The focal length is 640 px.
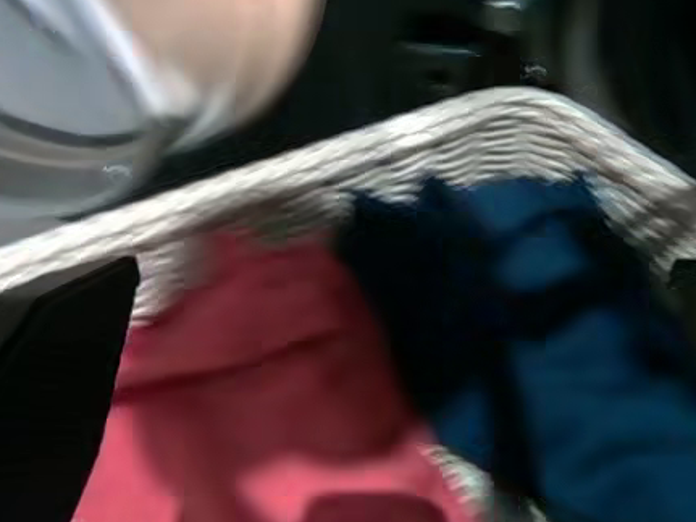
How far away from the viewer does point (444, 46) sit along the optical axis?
0.24 metres

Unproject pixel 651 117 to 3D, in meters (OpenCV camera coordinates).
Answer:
(0.124, -0.059, 0.257)

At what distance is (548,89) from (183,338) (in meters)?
0.18

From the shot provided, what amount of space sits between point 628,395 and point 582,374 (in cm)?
1.6

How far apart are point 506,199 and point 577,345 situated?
0.206 feet

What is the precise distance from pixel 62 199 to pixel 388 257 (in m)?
0.13

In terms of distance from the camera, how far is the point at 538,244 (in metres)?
0.24

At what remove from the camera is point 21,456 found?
73mm

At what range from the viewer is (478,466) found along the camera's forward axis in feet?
0.68

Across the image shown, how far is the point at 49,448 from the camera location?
0.08m

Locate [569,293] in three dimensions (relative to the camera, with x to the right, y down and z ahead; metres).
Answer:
(0.080, 0.011, 0.233)

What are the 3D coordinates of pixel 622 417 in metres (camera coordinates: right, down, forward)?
(0.089, 0.051, 0.211)

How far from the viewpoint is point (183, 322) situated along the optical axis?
0.20 m

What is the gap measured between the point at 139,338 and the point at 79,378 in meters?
0.12

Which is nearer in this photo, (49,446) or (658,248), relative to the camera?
(49,446)

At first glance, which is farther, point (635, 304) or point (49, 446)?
point (635, 304)

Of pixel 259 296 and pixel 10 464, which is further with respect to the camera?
pixel 259 296

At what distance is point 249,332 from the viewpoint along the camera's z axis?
0.664 feet

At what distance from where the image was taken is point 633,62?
9.77 inches

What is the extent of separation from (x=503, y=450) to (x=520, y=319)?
0.151 feet

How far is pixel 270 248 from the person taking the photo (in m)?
0.22
